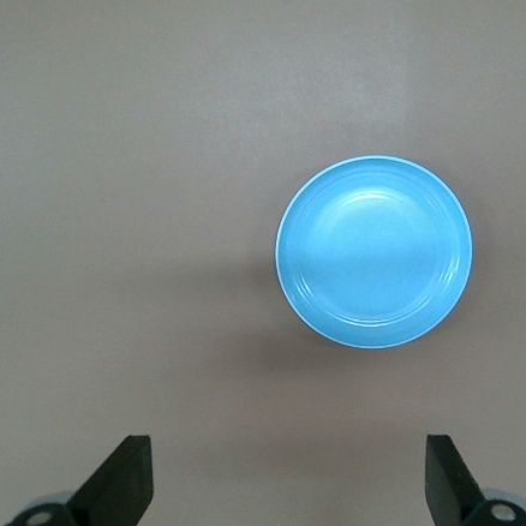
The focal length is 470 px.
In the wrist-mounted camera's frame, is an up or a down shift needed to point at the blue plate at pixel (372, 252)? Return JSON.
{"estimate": "up"}
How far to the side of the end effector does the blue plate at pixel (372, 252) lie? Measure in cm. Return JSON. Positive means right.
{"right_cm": 6.5}
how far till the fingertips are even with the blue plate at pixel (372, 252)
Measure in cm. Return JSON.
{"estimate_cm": 32.8}
